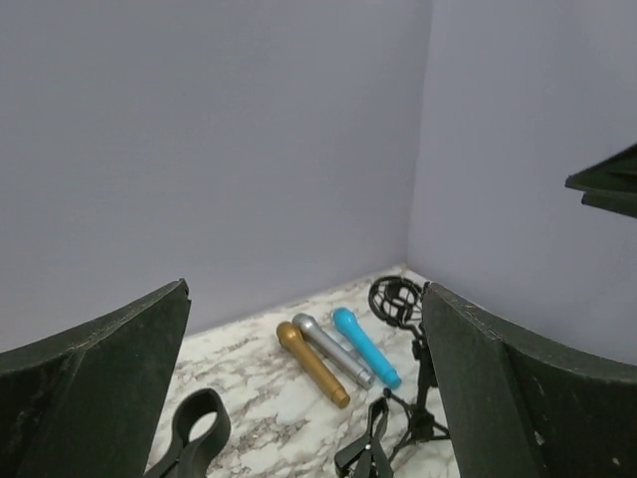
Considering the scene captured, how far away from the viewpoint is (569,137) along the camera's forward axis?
772mm

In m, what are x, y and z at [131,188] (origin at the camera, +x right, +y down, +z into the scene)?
(-0.338, -0.098, 0.692)

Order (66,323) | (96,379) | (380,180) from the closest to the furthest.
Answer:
(96,379) → (66,323) → (380,180)

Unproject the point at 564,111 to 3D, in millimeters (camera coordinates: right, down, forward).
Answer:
(486, -264, 768)

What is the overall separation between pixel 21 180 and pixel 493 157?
93.3cm

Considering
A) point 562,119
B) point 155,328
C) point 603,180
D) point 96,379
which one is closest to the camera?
point 96,379

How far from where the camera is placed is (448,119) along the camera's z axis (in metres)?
0.99

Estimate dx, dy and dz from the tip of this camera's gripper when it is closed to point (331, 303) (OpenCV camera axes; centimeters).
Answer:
(3.3, 13.1, 83.6)

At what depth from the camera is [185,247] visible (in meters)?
0.79

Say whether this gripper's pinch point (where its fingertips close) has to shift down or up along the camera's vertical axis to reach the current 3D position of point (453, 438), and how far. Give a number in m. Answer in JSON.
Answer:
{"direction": "down", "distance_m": 0.040}

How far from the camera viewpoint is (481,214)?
38.34 inches

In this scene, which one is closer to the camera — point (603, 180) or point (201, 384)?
point (603, 180)

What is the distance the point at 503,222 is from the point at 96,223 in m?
0.87

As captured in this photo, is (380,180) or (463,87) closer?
(463,87)

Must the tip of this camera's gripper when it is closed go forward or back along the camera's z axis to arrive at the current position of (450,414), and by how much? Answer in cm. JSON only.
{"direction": "back", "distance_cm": 3.0}

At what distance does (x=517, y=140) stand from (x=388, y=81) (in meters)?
0.33

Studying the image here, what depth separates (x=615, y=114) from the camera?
27.62 inches

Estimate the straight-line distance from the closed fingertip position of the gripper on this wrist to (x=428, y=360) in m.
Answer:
0.43

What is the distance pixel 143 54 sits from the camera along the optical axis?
63.4 centimetres

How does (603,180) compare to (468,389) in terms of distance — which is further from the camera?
(603,180)

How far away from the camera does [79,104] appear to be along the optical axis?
606mm

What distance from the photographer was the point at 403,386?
0.72 m

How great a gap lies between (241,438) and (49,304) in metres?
0.41

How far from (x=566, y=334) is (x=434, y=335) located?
2.931 ft

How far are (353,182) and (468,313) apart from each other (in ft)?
2.96

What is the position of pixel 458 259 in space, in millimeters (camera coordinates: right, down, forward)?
(373, 43, 1059)

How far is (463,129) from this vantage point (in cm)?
96.3
